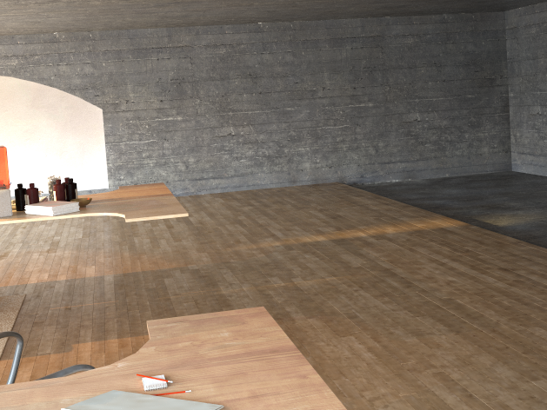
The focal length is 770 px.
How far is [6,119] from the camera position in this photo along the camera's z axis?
36.5ft

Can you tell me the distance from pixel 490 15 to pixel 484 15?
11cm

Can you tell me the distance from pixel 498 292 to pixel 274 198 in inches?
221

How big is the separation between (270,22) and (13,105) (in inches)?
157

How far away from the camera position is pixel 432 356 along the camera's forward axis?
4.09 meters

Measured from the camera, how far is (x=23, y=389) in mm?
1907

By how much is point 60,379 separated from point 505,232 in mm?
6321

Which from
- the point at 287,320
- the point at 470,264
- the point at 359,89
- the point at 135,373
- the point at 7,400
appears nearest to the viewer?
the point at 7,400

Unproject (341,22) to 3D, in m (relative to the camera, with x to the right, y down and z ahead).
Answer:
(1.05, -2.83, 11.70)

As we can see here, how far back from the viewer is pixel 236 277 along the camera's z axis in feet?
20.1

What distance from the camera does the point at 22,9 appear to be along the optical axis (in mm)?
8048

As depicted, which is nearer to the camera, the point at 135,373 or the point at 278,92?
the point at 135,373

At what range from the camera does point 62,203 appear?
503 centimetres

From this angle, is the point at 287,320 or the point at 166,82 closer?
the point at 287,320

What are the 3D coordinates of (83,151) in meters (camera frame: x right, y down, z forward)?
(-2.85, -0.80, 11.42)

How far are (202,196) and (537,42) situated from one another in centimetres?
554

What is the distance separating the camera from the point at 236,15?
10.1m

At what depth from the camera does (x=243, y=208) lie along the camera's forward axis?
9.87 m

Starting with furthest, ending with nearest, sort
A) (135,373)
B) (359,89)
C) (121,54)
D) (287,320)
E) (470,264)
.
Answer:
(359,89), (121,54), (470,264), (287,320), (135,373)

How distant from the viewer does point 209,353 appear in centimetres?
209

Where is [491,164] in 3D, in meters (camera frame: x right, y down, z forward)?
(3.55, -0.66, 12.54)

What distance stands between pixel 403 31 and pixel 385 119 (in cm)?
141
